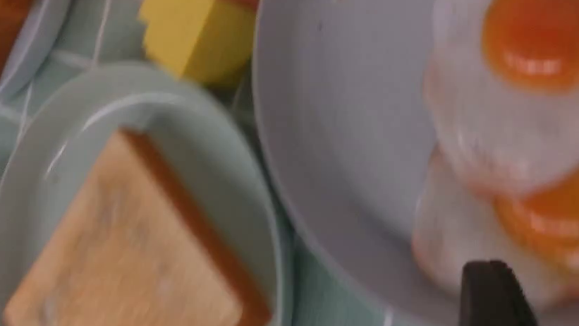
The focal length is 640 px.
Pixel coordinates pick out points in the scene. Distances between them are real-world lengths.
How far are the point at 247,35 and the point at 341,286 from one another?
11.0cm

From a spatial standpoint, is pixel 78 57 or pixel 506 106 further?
pixel 78 57

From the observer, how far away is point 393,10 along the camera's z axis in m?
0.24

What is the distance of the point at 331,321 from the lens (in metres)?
0.26

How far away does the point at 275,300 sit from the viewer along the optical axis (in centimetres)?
25.2

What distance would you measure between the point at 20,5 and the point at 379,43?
0.20 meters

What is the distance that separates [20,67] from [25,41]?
18 millimetres

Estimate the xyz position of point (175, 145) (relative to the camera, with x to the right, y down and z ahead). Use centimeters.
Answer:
(-5.3, -0.8, 30.0)

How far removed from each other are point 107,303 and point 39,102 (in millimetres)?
138

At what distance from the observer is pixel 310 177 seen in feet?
0.81

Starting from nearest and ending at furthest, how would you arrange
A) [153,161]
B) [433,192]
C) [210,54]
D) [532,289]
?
[532,289] → [433,192] → [210,54] → [153,161]

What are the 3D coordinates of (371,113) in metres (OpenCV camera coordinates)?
(0.031, -0.019, 0.244)

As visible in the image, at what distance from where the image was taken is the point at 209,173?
288mm

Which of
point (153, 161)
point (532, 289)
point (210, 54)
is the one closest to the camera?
point (532, 289)

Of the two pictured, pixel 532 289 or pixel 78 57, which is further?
pixel 78 57

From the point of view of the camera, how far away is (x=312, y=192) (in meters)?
0.24

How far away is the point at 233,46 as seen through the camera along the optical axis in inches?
10.53

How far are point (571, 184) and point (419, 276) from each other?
0.201ft

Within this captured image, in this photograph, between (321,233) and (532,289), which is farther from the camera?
(321,233)

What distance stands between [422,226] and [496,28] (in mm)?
72

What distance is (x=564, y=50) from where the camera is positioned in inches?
7.35

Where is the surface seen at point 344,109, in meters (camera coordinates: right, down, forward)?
(0.022, -0.021, 0.250)

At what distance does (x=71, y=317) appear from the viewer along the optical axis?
0.30 meters
